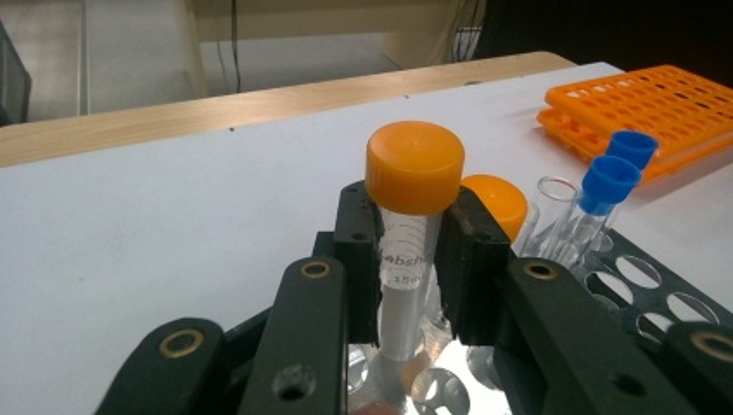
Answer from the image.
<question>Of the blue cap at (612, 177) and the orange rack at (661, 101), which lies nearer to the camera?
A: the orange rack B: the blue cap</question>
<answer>B</answer>
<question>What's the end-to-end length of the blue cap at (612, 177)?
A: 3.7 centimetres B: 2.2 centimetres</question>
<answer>B</answer>
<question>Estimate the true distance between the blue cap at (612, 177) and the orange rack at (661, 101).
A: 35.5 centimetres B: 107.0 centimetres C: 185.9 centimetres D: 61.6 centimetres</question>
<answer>A</answer>
